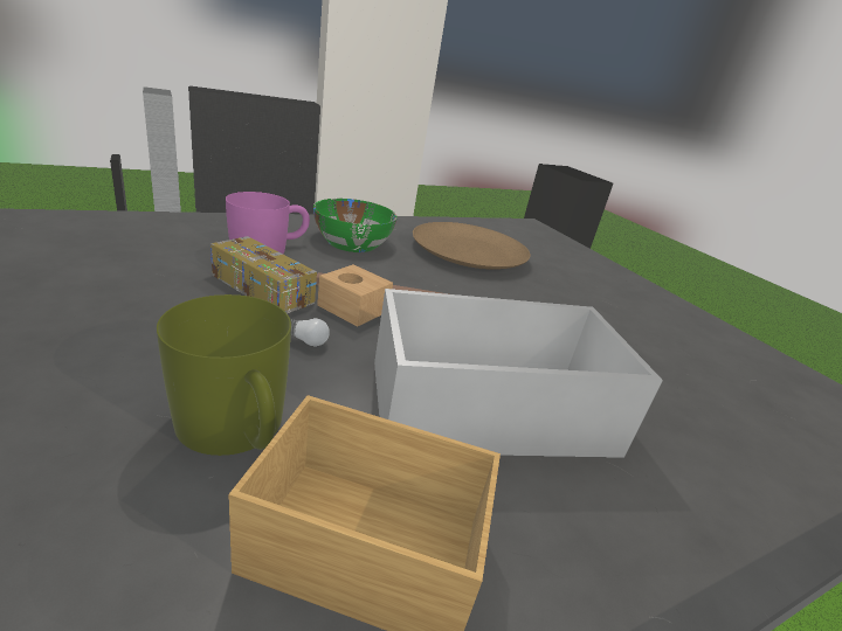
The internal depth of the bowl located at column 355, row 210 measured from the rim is 48 mm.
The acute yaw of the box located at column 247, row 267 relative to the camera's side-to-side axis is 37 deg.
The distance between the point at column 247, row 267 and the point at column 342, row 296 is 111 mm.
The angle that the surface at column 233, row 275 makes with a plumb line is 0 deg.
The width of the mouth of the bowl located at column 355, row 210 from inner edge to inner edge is 122 mm.
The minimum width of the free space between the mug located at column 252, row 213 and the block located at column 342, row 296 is 131 mm.
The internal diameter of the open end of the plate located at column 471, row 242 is 195 mm.
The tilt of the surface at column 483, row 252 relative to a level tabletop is 0 deg.
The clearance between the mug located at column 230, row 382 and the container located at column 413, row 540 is 13 mm.
